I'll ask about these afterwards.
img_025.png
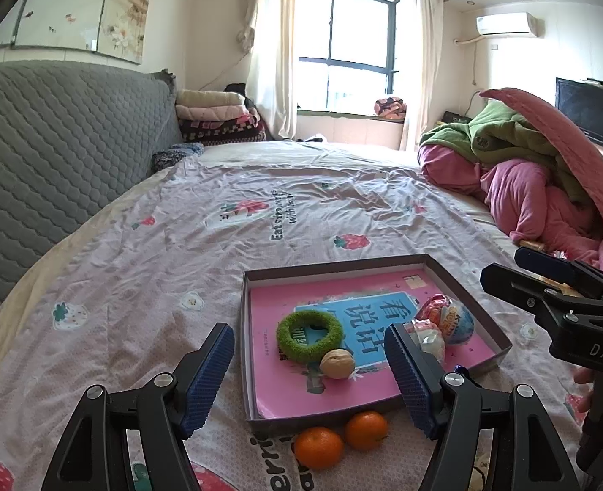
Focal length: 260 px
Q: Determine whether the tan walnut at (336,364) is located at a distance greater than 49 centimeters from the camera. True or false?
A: false
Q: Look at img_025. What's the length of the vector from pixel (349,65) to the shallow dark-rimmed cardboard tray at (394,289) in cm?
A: 361.0
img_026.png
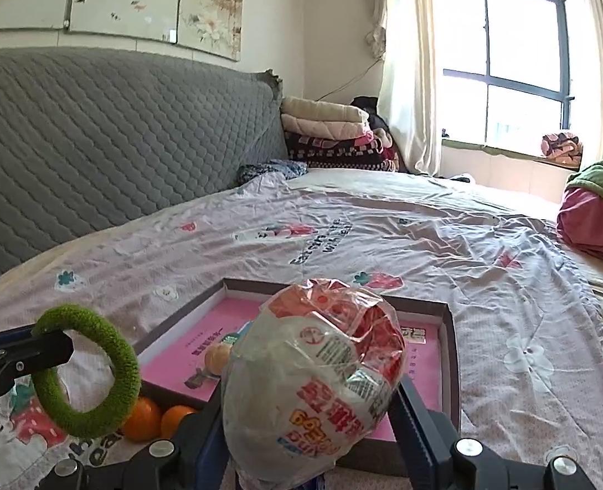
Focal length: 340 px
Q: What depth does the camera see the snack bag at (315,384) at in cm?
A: 7.8
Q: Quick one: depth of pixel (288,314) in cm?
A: 9.4
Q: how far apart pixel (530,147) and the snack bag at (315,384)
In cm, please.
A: 320.8
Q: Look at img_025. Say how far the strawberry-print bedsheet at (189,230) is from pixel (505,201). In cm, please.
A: 83.8
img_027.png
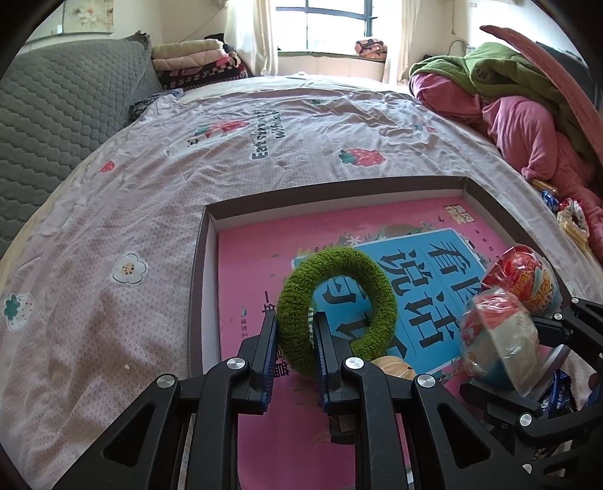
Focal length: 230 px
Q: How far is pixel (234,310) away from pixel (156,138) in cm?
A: 44.7
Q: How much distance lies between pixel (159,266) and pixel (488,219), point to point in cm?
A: 34.4
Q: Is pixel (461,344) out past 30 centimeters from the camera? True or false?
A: false
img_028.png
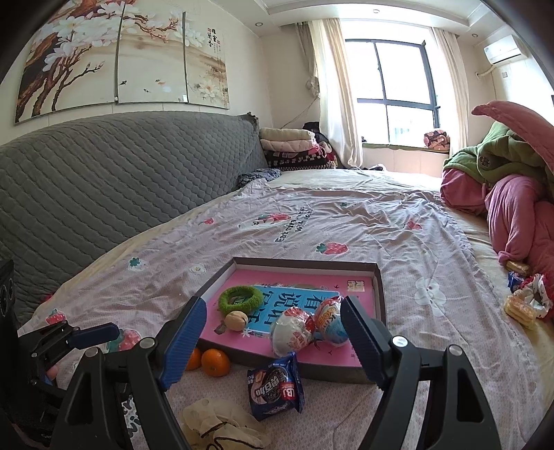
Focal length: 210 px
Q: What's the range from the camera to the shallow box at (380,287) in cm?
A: 30.8
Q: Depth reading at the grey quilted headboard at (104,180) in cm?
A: 59.9
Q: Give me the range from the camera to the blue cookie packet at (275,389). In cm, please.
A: 17.1
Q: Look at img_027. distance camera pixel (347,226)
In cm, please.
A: 20.3
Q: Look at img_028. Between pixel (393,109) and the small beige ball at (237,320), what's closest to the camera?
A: small beige ball at (237,320)
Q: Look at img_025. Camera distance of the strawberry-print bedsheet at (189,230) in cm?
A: 50.6
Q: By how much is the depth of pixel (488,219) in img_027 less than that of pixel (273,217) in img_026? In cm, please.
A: 62.5
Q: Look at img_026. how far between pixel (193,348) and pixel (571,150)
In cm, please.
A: 314.8
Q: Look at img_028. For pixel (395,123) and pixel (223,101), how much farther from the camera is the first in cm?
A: 99.0
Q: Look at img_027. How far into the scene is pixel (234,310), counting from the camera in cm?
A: 15.1
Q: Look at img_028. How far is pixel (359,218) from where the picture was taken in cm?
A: 62.9
